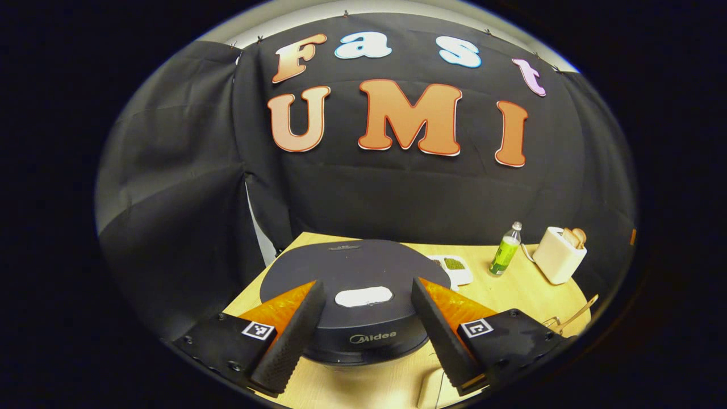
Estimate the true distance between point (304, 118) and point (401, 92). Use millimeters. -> 413 mm
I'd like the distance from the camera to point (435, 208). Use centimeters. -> 67.5 cm
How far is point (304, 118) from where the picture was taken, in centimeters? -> 65.8 cm
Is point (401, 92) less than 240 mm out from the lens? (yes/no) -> no
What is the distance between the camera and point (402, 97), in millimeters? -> 532 mm
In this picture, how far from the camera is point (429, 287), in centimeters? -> 12.6 cm
